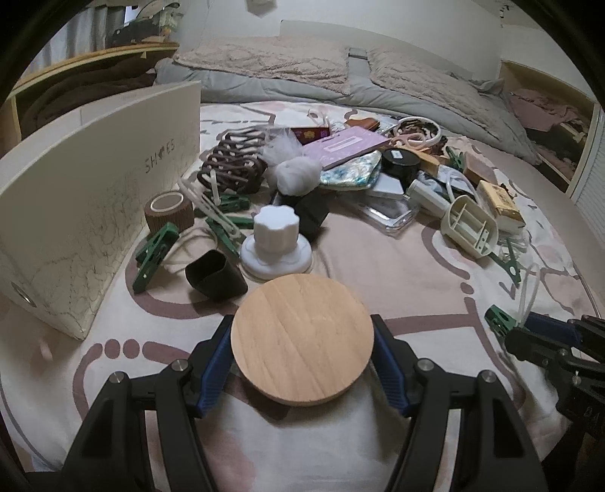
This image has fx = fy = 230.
whats closer to the camera the surface at (422,85) or the surface at (379,412) The surface at (379,412).
what is distance of the surface at (354,387) to the camera
A rough figure will do. 105 mm.
Estimate how far from the lens the surface at (322,181) is. A rough figure will do. 198 mm.
How far back from the lens is the surface at (312,326)? A rough figure will do. 103 mm.
Taking depth into account, what's the distance between the surface at (312,326) and the surface at (101,268)? A rough figure will do. 158 mm.
What is the Euclidean distance between the surface at (354,387) and the surface at (322,181)? A rough figure will do. 164 mm.
